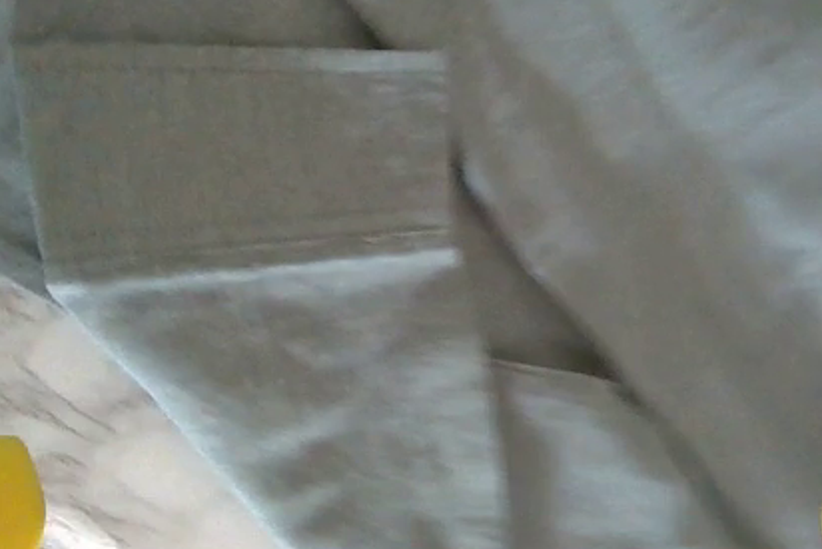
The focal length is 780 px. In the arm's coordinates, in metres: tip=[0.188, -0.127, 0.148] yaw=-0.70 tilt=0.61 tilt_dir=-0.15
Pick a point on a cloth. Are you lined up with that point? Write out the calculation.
Cloth: pixel (539, 152)
Where the gripper would land if it went straight down: (174, 252)
Error right in the image ≈ 0.122 m
Error up in the image ≈ 0.022 m
Image right, in the arm's axes = (cos(yaw), sin(yaw)) = (cos(-0.70), sin(-0.70)) = (0.765, -0.644)
Image up, in the arm's axes = (-sin(yaw), cos(yaw)) = (0.644, 0.765)
Move = error right · image right + error up · image up = 0.122 · (0.765, -0.644) + 0.022 · (0.644, 0.765) = (0.107, -0.062) m
Goal = tip + move = (0.188, -0.127) + (0.107, -0.062) = (0.295, -0.189) m
Distance to move = √(0.107² + (-0.062)²) = 0.124 m
Lined up (within 0.02 m)? 0.124 ≥ 0.02, so no
